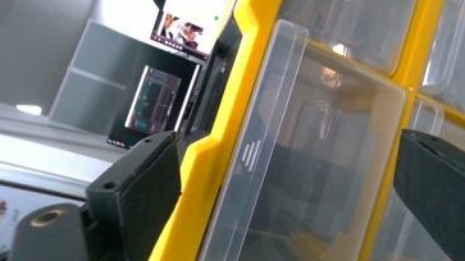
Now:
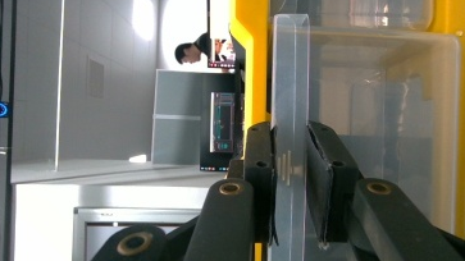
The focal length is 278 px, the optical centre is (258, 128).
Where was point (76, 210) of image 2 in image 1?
out of view
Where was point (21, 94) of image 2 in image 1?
out of view
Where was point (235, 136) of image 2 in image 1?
[156, 118]
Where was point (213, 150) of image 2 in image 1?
[128, 125]
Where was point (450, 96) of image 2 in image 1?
[391, 137]
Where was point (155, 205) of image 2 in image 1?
[40, 167]
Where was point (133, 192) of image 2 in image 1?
[15, 145]
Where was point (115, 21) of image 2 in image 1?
out of view
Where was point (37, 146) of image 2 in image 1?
out of view
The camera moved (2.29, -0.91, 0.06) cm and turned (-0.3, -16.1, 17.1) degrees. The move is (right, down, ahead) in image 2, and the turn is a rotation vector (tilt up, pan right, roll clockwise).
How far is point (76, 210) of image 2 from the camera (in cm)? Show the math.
Match in image 1: out of view, so can't triangulate
Depth ≈ 123.2 cm
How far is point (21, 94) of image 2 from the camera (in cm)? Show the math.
Match in image 1: out of view, so can't triangulate
Depth ≈ 178.0 cm
